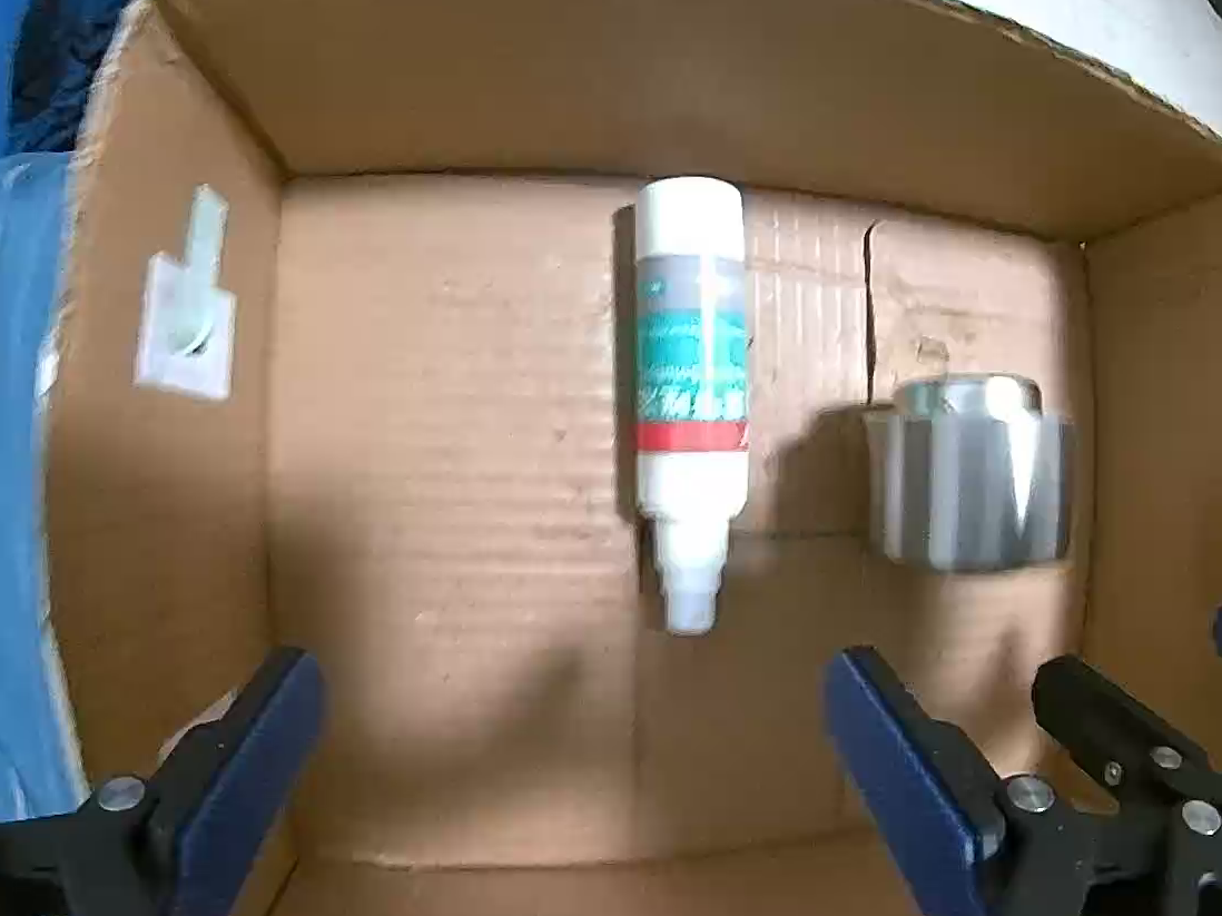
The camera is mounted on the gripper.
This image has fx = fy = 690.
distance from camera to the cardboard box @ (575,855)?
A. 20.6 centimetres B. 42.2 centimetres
A

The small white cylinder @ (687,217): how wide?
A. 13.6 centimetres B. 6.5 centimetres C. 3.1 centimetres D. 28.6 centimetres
C

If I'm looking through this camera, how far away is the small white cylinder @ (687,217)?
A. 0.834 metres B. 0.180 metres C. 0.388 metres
B

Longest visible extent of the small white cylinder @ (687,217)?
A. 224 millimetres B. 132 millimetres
B

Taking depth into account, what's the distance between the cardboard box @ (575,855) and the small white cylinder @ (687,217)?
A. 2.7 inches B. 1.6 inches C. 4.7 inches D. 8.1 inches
D

